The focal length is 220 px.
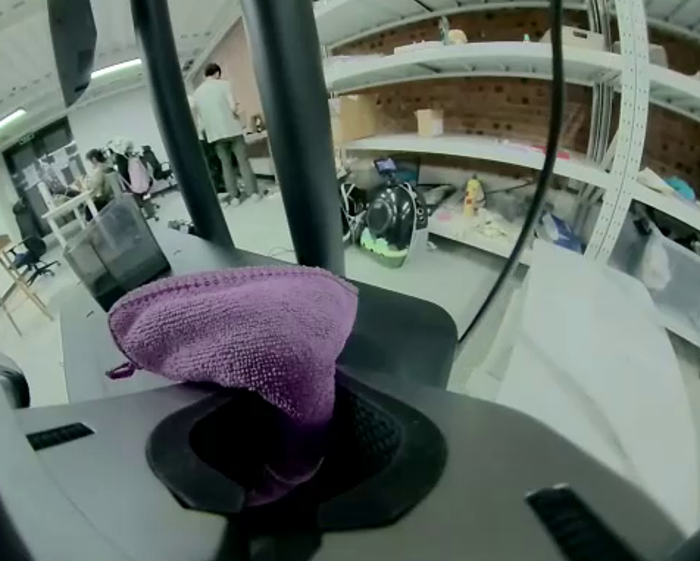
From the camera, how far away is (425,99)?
1335 millimetres

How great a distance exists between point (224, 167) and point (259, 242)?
1314mm

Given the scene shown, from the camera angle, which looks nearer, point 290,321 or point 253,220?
point 290,321

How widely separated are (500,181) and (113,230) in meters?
1.862

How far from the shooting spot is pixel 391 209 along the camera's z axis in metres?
1.074

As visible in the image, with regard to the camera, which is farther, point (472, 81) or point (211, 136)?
point (211, 136)

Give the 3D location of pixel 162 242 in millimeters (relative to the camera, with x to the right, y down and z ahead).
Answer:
(-304, -56, 281)

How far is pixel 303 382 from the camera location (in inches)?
3.07

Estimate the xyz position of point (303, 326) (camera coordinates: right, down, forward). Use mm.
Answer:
(-17, 18, 83)

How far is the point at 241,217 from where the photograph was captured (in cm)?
201.3

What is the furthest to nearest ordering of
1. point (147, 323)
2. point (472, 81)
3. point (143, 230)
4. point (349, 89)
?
point (349, 89) → point (472, 81) → point (143, 230) → point (147, 323)

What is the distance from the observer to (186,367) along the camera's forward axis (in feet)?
0.206

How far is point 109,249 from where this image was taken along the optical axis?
0.492 ft

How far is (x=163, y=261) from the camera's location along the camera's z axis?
213mm

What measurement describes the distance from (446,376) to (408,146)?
1191 millimetres

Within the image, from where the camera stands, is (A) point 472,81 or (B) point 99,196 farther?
(B) point 99,196

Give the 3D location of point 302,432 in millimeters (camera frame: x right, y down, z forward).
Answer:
(-17, 62, 82)

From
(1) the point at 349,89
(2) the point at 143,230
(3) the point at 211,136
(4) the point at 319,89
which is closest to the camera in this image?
(4) the point at 319,89

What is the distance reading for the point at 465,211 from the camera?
1245mm

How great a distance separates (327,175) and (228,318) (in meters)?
0.135

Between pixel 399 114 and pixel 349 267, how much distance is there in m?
1.341

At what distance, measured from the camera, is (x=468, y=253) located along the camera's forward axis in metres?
1.273

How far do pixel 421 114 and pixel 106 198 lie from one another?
11.013ft
